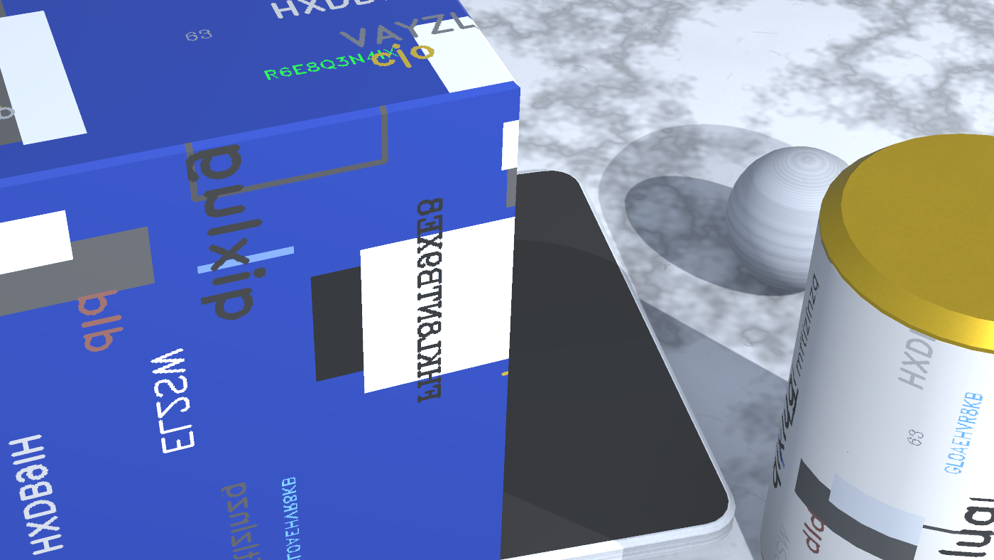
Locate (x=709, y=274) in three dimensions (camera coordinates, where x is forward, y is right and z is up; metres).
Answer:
(0.524, 0.065, 0.002)

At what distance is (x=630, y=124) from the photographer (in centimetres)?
58.4

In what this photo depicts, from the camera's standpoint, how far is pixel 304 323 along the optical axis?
0.804 ft

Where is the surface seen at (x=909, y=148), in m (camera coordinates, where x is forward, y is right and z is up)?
(0.386, 0.092, 0.029)

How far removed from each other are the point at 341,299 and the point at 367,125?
0.029 m

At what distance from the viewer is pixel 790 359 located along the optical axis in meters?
0.495

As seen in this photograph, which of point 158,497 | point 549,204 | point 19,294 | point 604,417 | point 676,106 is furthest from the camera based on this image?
point 676,106

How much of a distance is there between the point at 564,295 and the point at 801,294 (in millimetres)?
74

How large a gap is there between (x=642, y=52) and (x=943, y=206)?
0.261 meters

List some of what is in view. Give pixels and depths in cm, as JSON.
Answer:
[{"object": "ball", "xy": [780, 213], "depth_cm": 49.1}]

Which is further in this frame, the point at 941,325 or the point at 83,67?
the point at 941,325

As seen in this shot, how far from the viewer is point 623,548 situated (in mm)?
430

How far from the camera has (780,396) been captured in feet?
1.586

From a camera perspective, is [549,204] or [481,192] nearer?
[481,192]

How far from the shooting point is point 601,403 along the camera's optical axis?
0.467 m

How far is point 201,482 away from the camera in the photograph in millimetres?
257

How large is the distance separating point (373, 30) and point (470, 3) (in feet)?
1.332

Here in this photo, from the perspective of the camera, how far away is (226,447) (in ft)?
0.835
